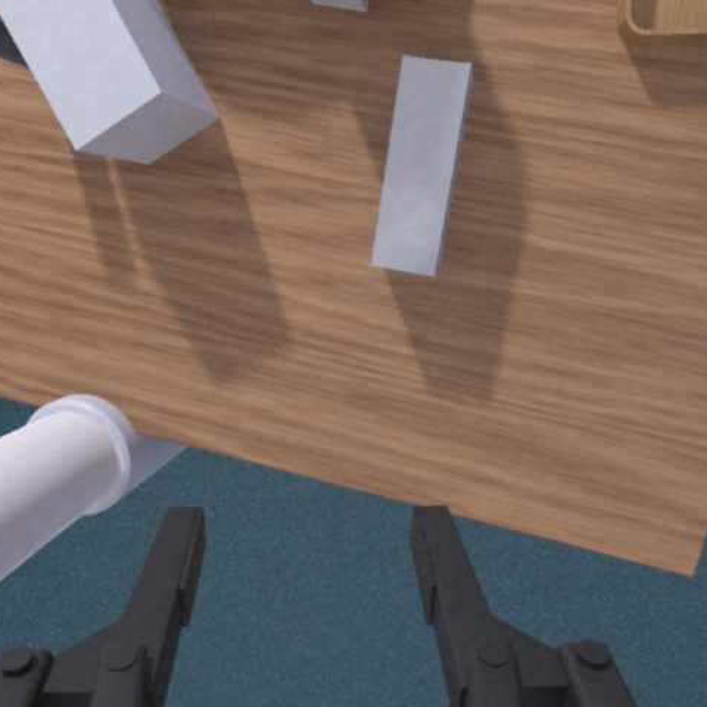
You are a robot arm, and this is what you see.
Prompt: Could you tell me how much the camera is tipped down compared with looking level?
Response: 76 degrees

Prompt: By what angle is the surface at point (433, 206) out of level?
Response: 0 degrees

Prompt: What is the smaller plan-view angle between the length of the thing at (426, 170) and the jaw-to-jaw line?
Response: 82 degrees

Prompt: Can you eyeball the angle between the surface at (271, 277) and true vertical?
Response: 90 degrees

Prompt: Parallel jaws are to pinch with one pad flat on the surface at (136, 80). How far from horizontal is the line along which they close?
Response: 90 degrees

